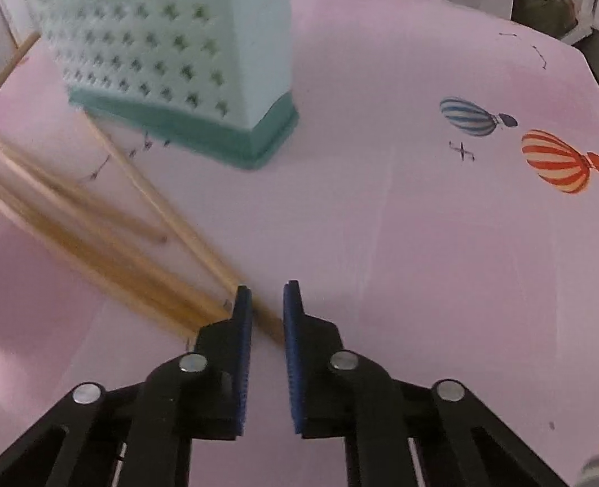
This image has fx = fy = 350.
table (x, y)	column 409, row 235
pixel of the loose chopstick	column 178, row 223
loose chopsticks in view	Yes.
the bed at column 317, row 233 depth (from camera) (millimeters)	Not found.
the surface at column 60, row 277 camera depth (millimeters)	143
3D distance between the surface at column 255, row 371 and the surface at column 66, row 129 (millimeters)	220
